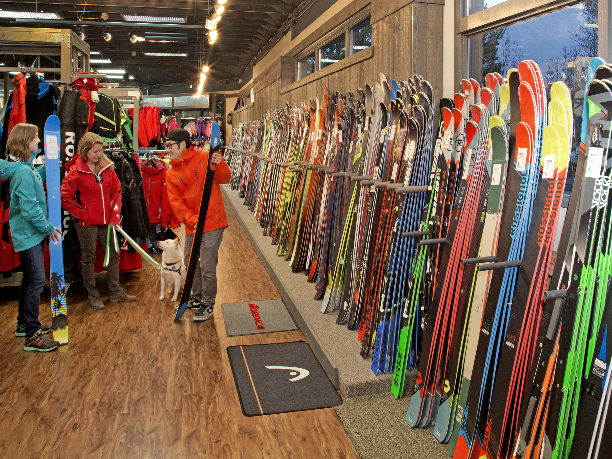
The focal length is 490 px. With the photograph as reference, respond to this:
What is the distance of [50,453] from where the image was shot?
88.6 inches

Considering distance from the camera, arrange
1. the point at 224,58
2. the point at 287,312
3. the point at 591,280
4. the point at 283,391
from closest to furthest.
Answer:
the point at 591,280 → the point at 283,391 → the point at 287,312 → the point at 224,58

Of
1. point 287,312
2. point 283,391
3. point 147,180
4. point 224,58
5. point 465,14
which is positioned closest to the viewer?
point 283,391

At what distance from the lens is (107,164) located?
4166mm

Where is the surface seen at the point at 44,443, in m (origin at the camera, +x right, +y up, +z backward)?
(-1.22, -1.00, -2.33)

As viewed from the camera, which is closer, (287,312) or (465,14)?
(465,14)

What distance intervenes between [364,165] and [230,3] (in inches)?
237

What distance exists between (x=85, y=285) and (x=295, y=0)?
5565 mm

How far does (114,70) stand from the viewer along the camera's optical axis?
17196 mm

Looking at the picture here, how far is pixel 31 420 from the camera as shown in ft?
8.26

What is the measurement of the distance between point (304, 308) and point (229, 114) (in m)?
17.4

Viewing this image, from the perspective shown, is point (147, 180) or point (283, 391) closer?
point (283, 391)

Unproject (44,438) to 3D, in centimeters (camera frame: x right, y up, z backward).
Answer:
(-124, -99, -237)

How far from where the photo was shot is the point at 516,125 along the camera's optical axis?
1938mm

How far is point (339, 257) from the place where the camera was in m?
3.76

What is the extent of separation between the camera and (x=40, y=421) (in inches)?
98.9

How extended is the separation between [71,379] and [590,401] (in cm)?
273

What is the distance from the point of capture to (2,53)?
518cm

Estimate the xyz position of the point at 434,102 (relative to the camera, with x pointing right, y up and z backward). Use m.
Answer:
(0.73, 0.73, -2.80)

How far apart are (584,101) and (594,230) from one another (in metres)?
0.54

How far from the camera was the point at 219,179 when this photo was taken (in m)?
3.76

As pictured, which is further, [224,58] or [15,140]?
[224,58]

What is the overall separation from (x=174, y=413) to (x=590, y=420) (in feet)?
6.36
